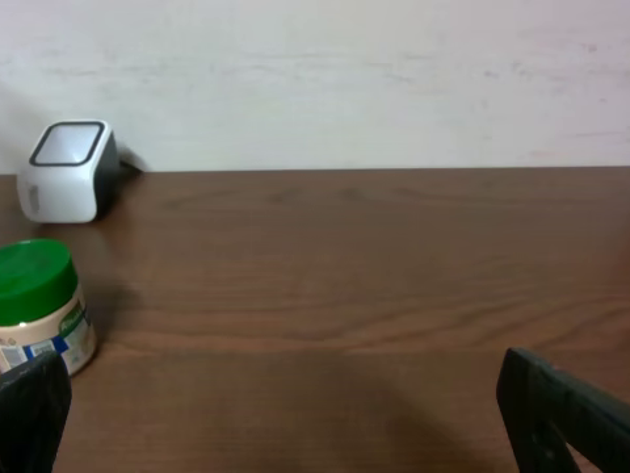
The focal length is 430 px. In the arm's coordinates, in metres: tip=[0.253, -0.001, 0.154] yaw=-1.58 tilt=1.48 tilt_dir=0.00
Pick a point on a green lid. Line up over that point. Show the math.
Green lid: at (21, 281)
Spot straight below the gripper: below the picture
Error right in the picture ≈ -0.161 m
Error up in the picture ≈ 0.145 m
Picture right, in the arm's axes = (cos(yaw), sin(yaw)) = (cos(-1.58), sin(-1.58)) = (-0.009, -1.000)
Picture up, in the arm's axes = (-sin(yaw), cos(yaw)) = (1.000, -0.009)
Move = error right × picture right + error up × picture up = -0.161 × (-0.009, -1.000) + 0.145 × (1.000, -0.009) = (0.146, 0.160) m
New position = tip + move = (0.253, -0.001) + (0.146, 0.160) = (0.399, 0.159) m
Length of the move = √(0.146² + 0.160²) = 0.217 m
Lined up to begin with (within 0.02 m)? 0.217 ≥ 0.02, so no
